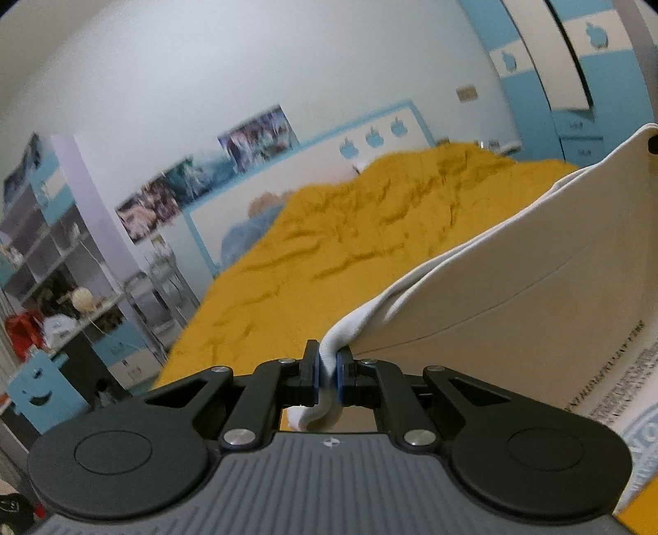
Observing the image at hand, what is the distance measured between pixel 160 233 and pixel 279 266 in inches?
46.39

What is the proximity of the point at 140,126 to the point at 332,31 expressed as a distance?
53.45 inches

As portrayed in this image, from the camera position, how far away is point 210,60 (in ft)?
4.726

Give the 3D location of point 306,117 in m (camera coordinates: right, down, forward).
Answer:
(-0.144, -0.947, 1.649)

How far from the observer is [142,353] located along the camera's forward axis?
1.543 metres

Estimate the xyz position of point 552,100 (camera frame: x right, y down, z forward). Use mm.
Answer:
(1330, -1050, 1240)

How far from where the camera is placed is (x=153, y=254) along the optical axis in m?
1.806

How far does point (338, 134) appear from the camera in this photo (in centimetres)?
166.2

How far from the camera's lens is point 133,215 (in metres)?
1.703

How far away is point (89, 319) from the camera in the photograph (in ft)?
4.573

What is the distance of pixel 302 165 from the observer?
1.693 meters

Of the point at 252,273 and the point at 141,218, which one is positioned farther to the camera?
the point at 141,218

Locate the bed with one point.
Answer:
(329, 230)

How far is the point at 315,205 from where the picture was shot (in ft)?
4.391

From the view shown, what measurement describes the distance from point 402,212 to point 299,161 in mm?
895

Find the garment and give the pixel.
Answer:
[513,280]

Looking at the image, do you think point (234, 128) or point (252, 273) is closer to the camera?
point (252, 273)

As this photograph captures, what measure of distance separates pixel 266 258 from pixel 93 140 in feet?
5.460

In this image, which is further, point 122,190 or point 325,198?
point 122,190
